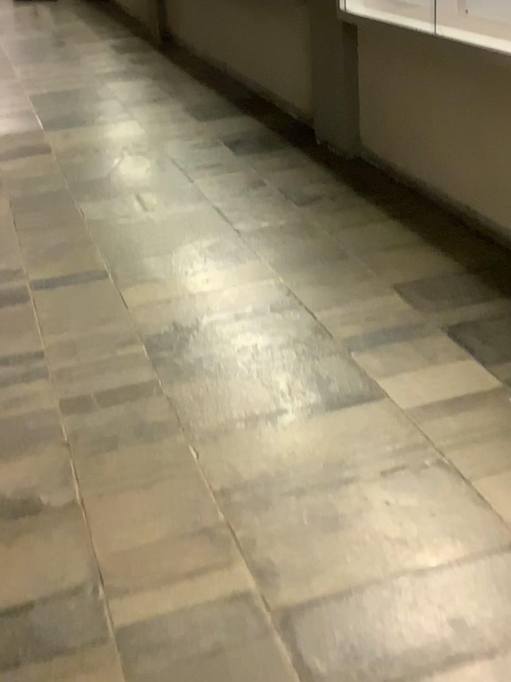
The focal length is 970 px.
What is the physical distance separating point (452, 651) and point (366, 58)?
3.24 meters

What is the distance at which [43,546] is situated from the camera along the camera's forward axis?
2251 mm

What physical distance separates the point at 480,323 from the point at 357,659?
1522mm

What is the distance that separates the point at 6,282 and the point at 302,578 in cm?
203

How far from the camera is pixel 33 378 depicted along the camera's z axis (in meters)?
2.99

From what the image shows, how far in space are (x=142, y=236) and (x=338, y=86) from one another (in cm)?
139

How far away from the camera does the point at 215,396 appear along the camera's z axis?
9.24 ft

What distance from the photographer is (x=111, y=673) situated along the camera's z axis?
1.90 metres

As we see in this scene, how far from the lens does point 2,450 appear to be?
8.61 ft

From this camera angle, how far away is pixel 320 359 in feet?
9.78

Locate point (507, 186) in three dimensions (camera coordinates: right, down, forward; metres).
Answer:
(0.94, -0.58, 3.58)

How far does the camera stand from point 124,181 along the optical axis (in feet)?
15.2

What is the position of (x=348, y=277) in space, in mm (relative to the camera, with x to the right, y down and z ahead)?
(338, -232, 3527)

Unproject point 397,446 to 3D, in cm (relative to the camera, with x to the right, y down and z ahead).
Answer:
(37, 27, 253)

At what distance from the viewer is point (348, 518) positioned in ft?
7.45

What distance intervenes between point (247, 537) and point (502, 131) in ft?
6.60

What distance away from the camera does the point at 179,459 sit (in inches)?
99.3
